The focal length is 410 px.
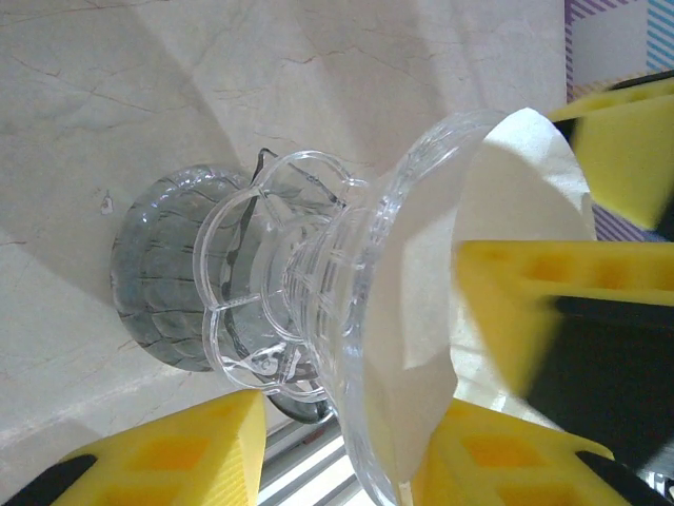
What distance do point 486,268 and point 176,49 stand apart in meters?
0.200

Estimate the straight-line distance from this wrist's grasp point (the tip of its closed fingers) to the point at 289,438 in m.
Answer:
0.215

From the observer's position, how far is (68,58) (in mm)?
186

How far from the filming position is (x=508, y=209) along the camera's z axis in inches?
4.57

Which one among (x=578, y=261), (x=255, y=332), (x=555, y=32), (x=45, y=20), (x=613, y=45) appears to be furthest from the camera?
(x=613, y=45)

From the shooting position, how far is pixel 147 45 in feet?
0.682

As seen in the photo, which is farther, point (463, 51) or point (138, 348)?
point (463, 51)

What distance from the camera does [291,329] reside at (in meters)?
0.151

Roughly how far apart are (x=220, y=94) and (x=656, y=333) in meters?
0.228

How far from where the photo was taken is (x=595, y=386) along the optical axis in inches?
3.49

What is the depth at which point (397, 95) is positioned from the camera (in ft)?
1.096

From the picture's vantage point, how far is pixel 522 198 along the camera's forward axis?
0.382ft

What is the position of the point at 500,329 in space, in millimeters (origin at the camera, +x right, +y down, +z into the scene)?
(42, 19, 102)

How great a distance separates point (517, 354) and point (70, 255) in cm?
19.3

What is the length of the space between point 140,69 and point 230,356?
15.5 cm

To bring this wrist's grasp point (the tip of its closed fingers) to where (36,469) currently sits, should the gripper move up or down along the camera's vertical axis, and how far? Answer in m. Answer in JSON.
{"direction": "down", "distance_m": 0.064}

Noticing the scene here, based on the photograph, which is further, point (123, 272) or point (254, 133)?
point (254, 133)

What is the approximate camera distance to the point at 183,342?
7.04 inches

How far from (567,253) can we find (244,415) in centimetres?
8.0

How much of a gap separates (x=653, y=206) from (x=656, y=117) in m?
0.035

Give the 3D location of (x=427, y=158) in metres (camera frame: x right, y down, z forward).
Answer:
(0.018, -0.018, 0.077)

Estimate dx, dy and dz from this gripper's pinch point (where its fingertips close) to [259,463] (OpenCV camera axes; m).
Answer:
(-0.016, 0.009, -0.007)

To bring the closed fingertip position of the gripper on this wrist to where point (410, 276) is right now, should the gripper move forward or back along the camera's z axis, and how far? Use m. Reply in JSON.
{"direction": "back", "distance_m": 0.020}

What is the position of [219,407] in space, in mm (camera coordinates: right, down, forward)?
(-22, 30, 80)

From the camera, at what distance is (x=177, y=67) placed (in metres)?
0.218

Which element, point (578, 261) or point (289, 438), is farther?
point (289, 438)

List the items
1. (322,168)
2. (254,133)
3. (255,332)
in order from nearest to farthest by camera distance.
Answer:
(255,332)
(254,133)
(322,168)
